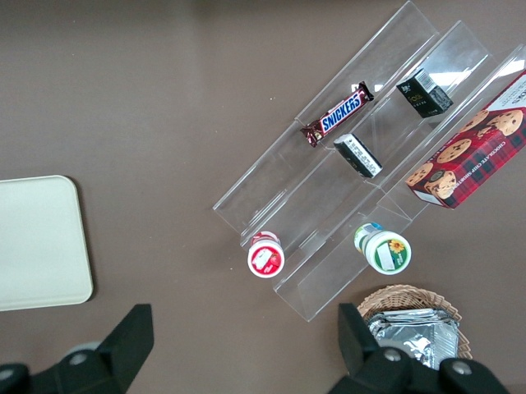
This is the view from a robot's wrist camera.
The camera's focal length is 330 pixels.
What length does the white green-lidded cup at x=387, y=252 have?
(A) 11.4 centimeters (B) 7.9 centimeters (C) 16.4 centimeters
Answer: B
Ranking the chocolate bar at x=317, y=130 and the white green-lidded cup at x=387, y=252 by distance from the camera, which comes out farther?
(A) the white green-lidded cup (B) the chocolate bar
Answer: B
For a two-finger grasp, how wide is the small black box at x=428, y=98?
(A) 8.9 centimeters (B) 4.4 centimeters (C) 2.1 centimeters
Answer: B
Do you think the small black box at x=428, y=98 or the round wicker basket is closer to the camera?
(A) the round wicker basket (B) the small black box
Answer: B
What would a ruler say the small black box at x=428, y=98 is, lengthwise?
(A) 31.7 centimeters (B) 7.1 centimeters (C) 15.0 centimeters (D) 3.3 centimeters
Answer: B
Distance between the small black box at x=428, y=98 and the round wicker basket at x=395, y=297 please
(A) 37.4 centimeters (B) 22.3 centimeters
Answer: A
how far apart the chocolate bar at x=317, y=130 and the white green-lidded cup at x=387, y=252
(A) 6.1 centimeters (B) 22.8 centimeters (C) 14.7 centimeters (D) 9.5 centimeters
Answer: B
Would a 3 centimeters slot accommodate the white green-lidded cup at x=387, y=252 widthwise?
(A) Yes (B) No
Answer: B
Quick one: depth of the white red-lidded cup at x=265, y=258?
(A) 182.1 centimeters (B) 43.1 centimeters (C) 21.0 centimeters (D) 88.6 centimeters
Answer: B
